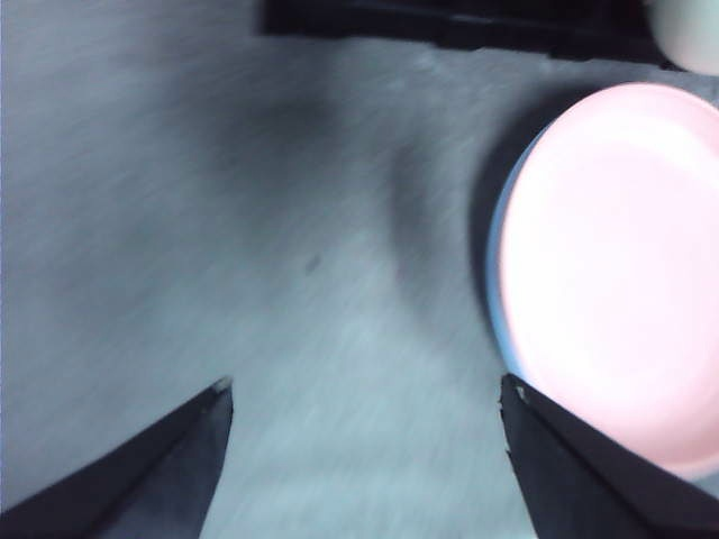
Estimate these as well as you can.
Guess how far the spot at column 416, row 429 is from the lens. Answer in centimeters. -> Around 24.9 cm.
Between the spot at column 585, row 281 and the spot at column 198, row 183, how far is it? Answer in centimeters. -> Somewhere around 20.4 cm.
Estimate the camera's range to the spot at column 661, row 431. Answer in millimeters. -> It's 272 mm away.
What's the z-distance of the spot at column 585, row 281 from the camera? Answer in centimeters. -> About 27.6 cm from the camera.
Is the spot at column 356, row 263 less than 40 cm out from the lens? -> Yes
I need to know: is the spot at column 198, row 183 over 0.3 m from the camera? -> No
